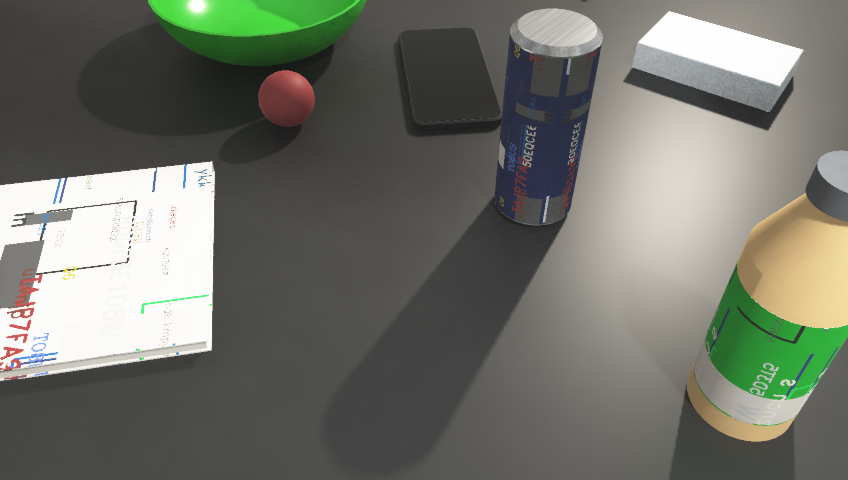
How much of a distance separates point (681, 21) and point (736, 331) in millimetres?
398

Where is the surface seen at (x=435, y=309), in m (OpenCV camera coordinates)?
(0.007, 0.042, 0.440)

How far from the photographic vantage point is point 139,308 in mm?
427

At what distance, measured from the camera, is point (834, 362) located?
16.24 inches

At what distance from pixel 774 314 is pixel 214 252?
0.329m

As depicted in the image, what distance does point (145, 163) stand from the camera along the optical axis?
0.541 meters

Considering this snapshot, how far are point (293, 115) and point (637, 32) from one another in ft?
1.129

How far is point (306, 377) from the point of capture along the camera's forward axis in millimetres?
404

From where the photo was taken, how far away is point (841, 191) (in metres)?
0.282

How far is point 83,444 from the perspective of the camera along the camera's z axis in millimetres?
373

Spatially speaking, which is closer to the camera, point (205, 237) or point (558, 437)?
point (558, 437)

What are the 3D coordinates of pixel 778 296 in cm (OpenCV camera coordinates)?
(15.1, 2.4, 31.2)

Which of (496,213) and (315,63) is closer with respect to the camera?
(496,213)

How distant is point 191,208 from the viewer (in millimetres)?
490

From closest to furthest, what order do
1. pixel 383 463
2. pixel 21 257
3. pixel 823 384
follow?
pixel 383 463 → pixel 823 384 → pixel 21 257

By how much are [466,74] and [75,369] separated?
1.236 feet

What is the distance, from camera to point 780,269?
0.308 meters
